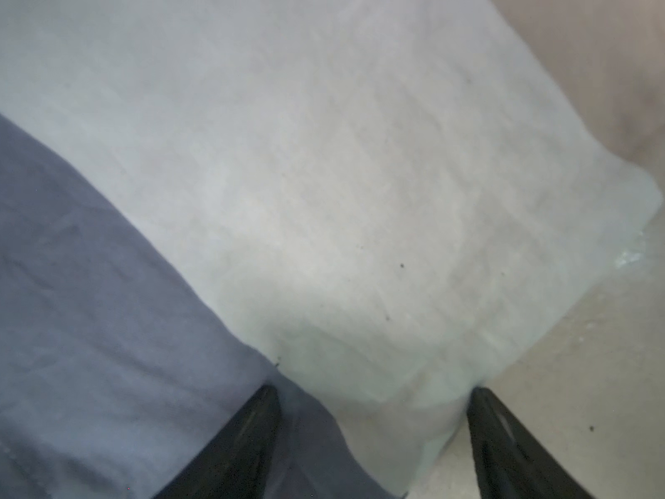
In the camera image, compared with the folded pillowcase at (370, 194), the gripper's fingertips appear lower.
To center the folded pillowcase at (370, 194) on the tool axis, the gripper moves 2 mm left and 62 mm up.
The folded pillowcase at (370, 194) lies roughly 67 mm from the fingertips.
